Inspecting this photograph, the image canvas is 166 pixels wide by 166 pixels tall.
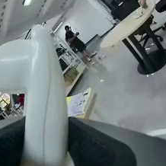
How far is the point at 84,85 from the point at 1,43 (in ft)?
8.996

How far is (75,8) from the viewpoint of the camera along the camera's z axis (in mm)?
4720

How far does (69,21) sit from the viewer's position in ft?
16.328

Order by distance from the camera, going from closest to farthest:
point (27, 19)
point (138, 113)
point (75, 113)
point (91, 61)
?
point (75, 113)
point (138, 113)
point (27, 19)
point (91, 61)

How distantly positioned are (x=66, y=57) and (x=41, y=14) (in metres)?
2.058

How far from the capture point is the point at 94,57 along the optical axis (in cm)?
463.2

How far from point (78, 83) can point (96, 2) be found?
3.946 meters

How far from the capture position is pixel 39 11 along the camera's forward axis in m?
3.646

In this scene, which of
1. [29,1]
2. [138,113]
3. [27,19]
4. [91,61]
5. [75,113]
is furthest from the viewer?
[91,61]

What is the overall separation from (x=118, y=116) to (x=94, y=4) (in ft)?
16.403

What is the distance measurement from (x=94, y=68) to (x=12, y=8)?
290.1cm

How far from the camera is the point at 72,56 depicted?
383.7 centimetres

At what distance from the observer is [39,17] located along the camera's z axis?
3.830 meters

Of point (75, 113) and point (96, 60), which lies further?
point (96, 60)

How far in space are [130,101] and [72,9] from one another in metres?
4.934

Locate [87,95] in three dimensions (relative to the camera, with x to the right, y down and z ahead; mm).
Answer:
(27, 78, 742)

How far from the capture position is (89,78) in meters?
3.401

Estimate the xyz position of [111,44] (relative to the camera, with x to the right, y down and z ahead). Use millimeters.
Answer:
(358, -451, 1376)

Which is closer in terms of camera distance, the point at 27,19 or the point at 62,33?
the point at 27,19

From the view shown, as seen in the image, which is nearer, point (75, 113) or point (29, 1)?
point (75, 113)

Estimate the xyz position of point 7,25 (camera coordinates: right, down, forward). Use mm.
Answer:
(-1958, -1530, 2378)

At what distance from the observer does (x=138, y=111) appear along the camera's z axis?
1.373 m

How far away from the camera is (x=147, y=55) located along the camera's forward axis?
1.509 metres
